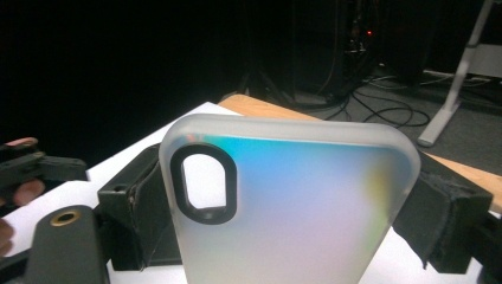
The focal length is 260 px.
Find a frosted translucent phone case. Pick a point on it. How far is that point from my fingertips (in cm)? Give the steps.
Where the fingertips would meet: pixel (270, 156), depth ≈ 11.2 cm
Frosted translucent phone case: pixel (321, 174), depth ≈ 6.8 cm
Ahead = object depth − fingertip depth = 6.8 − 11.2 = -4.4 cm
Right of the fingertips ≈ 1.0 cm
Down from the fingertips ≈ 0.2 cm
Distance = √(ahead² + right² + down²) = √((-4.4)² + 1.0² + 0.2²) = 4.5 cm
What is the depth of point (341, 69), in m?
1.537
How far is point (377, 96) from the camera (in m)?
1.720
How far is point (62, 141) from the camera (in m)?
0.902
